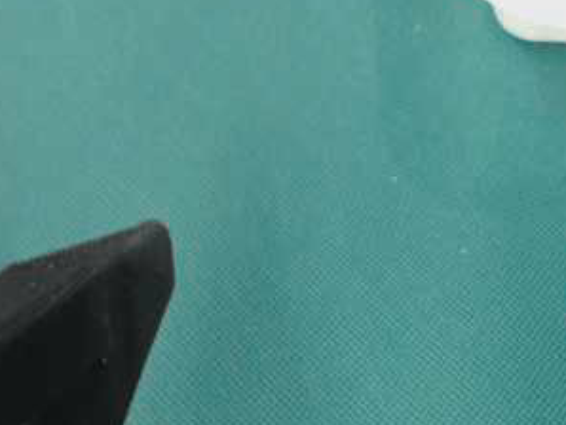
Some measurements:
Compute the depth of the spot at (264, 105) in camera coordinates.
12.6in.

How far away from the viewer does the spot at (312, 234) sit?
11.9in.

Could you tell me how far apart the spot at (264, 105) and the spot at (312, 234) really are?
1.6in.

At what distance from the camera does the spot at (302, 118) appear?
12.5in.

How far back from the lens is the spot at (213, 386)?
11.0in.

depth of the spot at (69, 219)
11.8in.

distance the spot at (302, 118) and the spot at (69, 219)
2.5in.

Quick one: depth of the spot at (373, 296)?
11.5in.

